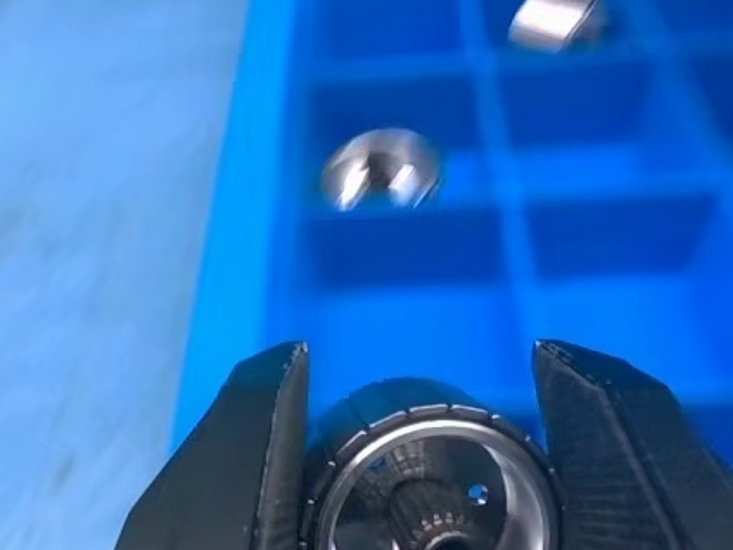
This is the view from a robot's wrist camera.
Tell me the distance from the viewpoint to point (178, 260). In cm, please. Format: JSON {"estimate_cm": 20.0}
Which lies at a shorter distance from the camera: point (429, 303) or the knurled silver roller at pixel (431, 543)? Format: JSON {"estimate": "knurled silver roller at pixel (431, 543)"}
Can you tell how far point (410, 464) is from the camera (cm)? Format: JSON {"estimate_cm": 9.3}
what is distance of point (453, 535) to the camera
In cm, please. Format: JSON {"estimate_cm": 8.6}
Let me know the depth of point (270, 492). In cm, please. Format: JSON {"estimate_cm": 6.9}
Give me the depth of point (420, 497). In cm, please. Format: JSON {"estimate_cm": 9.0}
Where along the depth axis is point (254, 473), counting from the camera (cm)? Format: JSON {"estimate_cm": 6.9}
